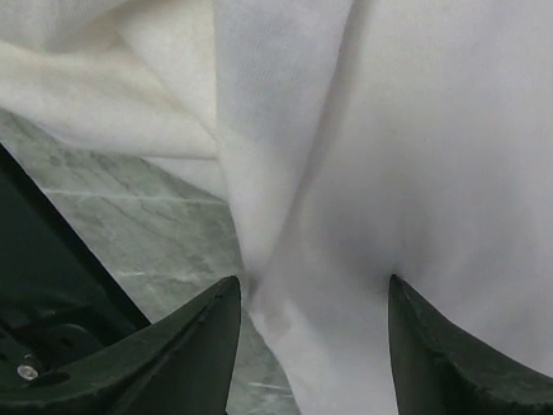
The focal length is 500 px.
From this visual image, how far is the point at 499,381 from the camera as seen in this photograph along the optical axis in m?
0.070

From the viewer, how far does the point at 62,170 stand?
180 mm

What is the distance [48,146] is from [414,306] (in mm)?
131

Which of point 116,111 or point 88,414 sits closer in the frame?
point 88,414

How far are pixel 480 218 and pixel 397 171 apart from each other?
30 mm

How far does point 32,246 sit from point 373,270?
131mm

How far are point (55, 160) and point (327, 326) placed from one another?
0.364 feet

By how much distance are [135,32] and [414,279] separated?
0.361ft

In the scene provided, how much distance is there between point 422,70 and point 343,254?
0.065 metres

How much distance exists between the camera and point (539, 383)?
0.067 m

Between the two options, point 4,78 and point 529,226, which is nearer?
point 4,78

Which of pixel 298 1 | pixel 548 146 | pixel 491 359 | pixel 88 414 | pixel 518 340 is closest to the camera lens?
pixel 88 414

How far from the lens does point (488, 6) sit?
108 millimetres

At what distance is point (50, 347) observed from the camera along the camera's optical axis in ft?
0.754

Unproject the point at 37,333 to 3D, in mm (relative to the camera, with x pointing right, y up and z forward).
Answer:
(-104, -55, 226)

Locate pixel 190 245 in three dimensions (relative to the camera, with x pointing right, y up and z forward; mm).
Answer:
(-31, -14, 187)

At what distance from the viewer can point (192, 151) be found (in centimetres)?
14.0

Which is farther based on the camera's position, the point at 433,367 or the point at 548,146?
the point at 548,146

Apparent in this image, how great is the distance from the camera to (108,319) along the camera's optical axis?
0.218 meters

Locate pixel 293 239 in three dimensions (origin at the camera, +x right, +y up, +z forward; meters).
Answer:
(0.006, -0.010, 0.155)

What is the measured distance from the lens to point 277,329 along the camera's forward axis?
183 millimetres

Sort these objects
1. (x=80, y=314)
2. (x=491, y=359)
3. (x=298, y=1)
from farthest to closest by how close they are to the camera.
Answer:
(x=80, y=314)
(x=298, y=1)
(x=491, y=359)

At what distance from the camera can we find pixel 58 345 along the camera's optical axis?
22.8 centimetres
